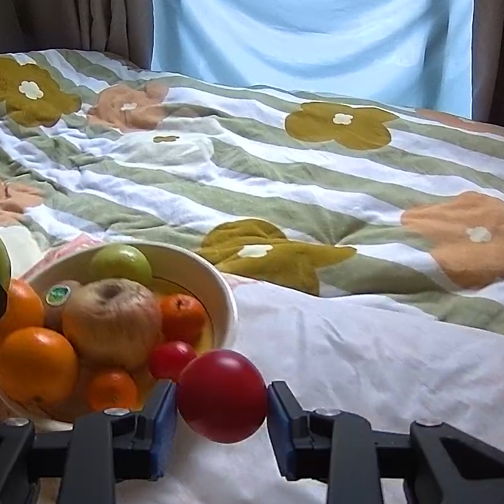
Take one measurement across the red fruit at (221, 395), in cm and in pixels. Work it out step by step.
Real size ≈ 3.0 cm
Edge pixels: (198, 356), (247, 437)
Size in the image = √((247 - 198)² + (437 - 356)²) = 95 px
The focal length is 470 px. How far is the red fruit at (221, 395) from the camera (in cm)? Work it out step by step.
Distance = focal length × real size / size in the image = 470 × 3.0 / 95 = 14.8 cm
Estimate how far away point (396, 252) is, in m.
0.71
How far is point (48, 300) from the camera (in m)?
0.36
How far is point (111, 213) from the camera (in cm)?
88.0
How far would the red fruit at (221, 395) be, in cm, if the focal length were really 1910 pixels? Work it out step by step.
Distance = focal length × real size / size in the image = 1910 × 3.0 / 95 = 60.3 cm
